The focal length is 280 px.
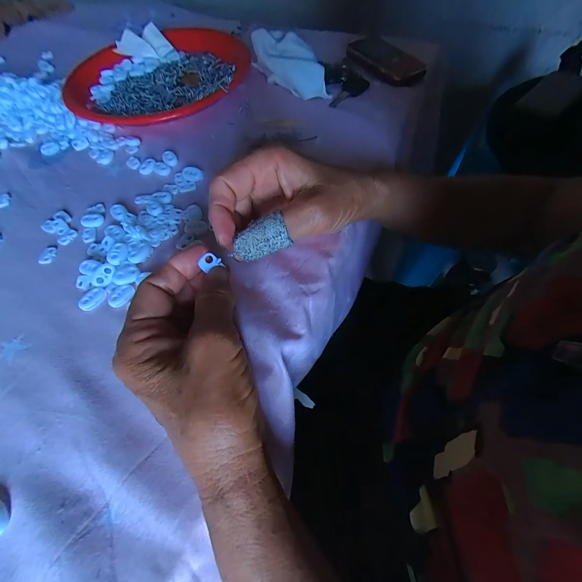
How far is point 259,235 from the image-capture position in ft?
0.621

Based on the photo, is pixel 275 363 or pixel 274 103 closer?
pixel 275 363

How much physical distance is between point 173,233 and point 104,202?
0.098m

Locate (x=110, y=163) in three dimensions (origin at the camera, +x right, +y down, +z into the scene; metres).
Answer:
(-0.215, -0.151, 0.337)

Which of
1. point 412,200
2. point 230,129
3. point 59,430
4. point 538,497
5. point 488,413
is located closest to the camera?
point 538,497

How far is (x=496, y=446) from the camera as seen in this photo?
0.128m

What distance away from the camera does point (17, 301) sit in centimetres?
24.8

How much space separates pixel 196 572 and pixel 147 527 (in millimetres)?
38

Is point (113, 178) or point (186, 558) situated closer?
point (186, 558)

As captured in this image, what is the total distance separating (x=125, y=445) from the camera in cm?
18.5

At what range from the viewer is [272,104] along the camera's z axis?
0.379 meters

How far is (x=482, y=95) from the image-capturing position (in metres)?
0.603

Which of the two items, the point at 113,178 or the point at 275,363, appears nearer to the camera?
the point at 275,363

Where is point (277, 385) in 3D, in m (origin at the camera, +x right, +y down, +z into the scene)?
(-0.010, 0.068, 0.204)

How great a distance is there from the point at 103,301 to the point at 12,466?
0.122 m

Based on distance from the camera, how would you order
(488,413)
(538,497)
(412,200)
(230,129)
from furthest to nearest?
(230,129), (412,200), (488,413), (538,497)

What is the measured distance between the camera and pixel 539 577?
0.098 metres

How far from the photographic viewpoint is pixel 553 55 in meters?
0.542

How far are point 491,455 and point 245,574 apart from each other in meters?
0.119

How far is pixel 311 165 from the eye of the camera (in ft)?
0.656

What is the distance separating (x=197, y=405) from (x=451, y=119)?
779 mm

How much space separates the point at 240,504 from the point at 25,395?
0.191m

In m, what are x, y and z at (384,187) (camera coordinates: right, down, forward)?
(0.074, -0.082, 0.223)
